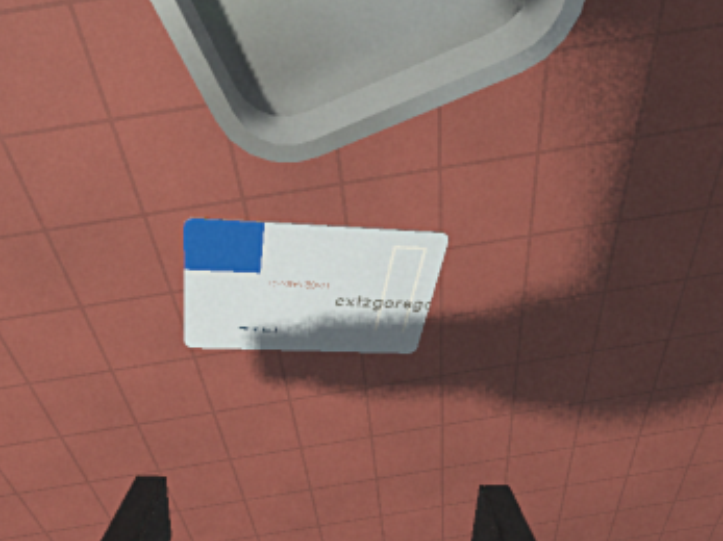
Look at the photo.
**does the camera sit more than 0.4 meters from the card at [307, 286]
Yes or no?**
no

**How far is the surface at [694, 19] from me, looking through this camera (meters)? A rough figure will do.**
around 0.18 meters

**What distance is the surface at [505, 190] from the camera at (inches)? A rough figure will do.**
around 8 inches

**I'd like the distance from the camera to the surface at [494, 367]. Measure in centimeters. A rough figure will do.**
around 25 centimeters

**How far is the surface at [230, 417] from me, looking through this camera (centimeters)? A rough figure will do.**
around 24 centimeters

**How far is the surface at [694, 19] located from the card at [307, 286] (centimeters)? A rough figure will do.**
around 14 centimeters

